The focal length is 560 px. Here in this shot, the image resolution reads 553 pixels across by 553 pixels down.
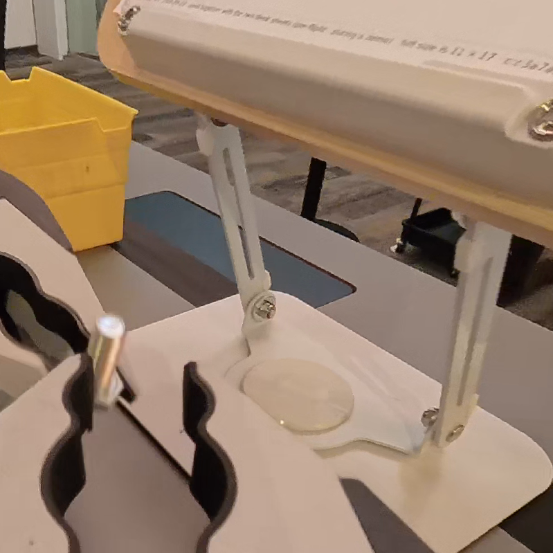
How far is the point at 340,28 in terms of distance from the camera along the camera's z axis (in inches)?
8.83

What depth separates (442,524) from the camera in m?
0.260

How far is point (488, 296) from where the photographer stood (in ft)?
0.764

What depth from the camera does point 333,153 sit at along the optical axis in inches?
8.31

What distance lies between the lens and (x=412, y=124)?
18.0cm

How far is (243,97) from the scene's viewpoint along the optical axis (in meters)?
0.237

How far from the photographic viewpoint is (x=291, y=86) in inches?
8.19

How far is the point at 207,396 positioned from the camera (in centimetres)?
11.4
